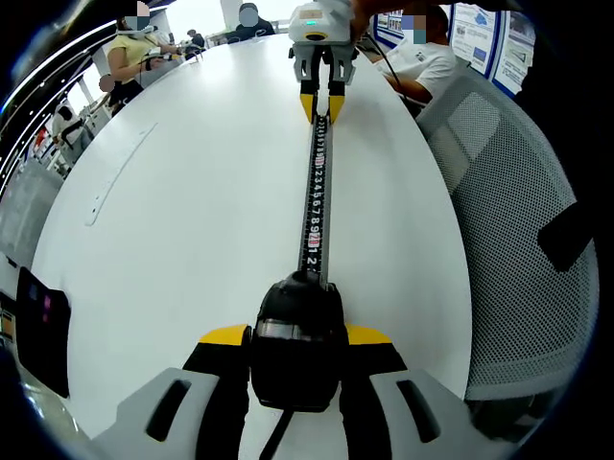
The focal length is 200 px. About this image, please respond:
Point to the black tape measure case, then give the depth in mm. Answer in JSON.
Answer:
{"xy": [298, 335], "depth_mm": 77}

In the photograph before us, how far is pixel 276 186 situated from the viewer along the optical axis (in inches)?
9.19

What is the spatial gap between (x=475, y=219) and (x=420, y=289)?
138 mm

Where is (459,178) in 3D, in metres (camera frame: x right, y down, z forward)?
(0.234, -0.082, 0.225)

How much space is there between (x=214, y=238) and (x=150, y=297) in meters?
0.11

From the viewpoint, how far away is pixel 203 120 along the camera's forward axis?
330 mm

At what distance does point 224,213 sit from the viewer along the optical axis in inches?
8.75

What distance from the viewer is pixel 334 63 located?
20.6 centimetres

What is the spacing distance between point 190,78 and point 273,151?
72.3cm

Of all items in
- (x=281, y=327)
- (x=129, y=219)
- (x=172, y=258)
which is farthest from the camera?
(x=129, y=219)

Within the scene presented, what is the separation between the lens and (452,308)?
15.7 centimetres

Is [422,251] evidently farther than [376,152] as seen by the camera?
No

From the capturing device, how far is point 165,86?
1.858 ft

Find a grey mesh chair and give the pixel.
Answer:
(509, 250)

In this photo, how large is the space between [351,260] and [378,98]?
1.147 feet

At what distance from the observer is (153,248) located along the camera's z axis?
8.14 inches

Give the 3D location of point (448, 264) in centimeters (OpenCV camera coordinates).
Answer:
(16.1, 3.3, 17.8)

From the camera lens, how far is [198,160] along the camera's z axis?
0.27m

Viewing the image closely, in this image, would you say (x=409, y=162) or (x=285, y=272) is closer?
(x=285, y=272)
